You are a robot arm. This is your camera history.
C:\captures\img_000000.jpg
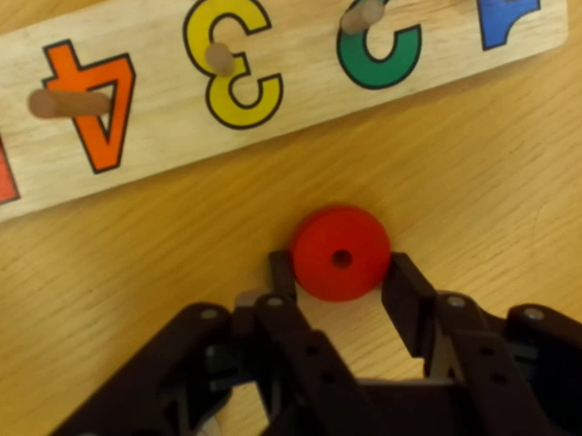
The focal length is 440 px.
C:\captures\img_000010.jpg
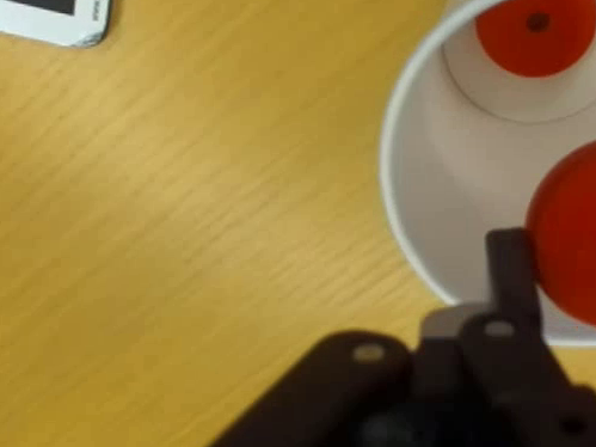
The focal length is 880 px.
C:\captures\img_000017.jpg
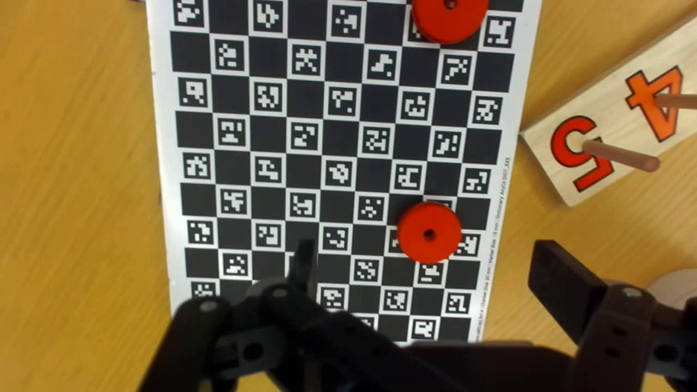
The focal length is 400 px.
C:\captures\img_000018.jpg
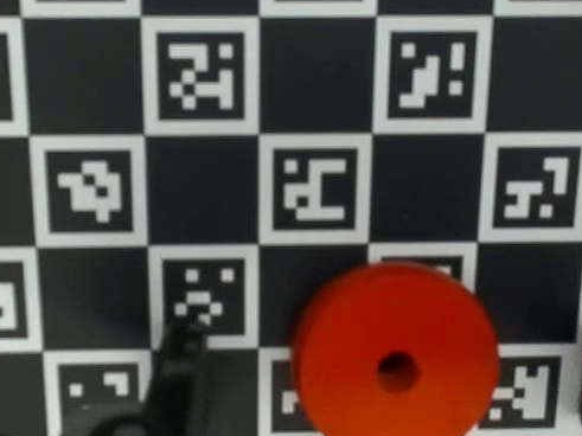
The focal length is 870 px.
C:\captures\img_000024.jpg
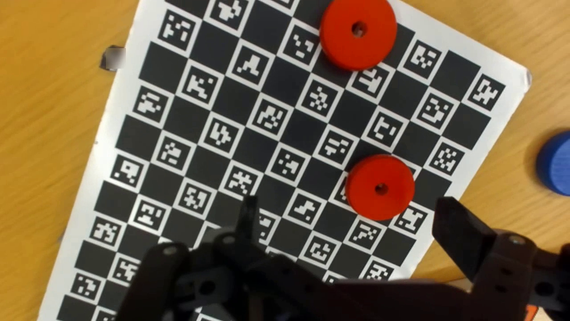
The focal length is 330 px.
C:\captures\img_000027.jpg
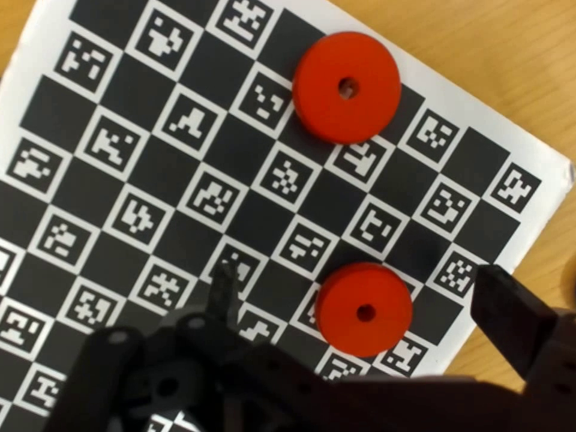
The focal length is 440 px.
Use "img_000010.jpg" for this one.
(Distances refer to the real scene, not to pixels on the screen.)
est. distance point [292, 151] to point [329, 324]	7.2 cm.
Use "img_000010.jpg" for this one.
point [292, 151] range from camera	30.3 cm.
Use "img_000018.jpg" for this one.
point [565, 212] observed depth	16.1 cm.
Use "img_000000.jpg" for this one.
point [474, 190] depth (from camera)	17.3 cm.
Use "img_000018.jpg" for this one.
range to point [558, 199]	16.0 cm.
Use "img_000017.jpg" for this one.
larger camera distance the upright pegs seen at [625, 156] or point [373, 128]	Point [373, 128].
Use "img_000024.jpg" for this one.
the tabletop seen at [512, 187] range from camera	19.4 cm.
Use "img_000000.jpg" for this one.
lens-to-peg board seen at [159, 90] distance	13.7 cm.
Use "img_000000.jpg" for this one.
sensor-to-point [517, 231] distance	18.0 cm.
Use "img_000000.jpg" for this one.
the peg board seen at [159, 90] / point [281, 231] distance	6.7 cm.
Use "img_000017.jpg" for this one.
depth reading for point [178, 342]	9.3 cm.
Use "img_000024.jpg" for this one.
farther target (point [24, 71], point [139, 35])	Point [24, 71].
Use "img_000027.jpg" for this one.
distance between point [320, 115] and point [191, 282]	7.9 cm.
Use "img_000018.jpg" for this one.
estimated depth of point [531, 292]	16.4 cm.
